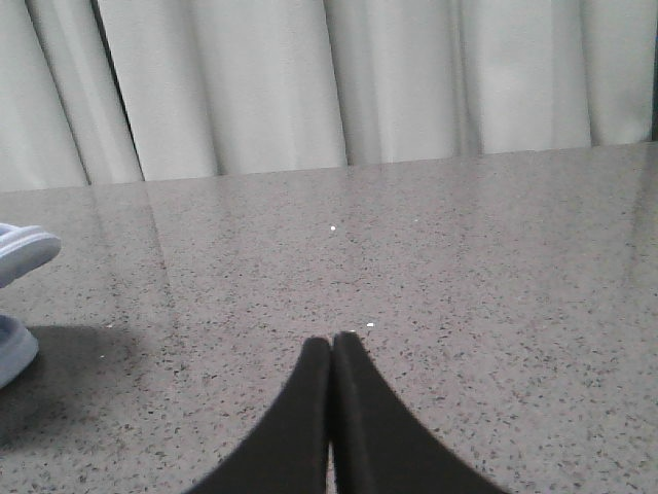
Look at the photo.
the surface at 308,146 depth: 61.8 cm
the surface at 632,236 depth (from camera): 36.7 cm
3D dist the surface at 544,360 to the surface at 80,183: 60.8 cm
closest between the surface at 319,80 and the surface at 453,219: the surface at 453,219
